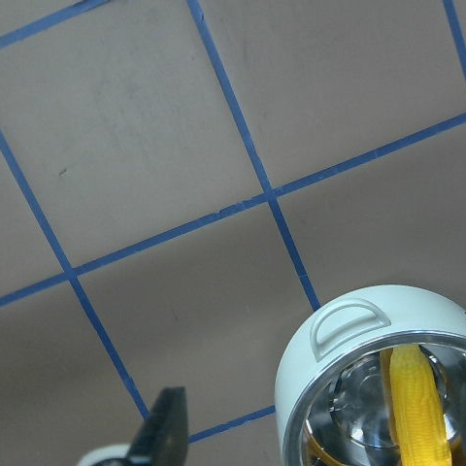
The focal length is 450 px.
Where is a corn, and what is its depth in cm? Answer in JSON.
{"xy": [419, 421], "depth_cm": 43.9}
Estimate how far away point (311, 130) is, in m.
0.470
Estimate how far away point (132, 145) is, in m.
0.468
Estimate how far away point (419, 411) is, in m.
0.437
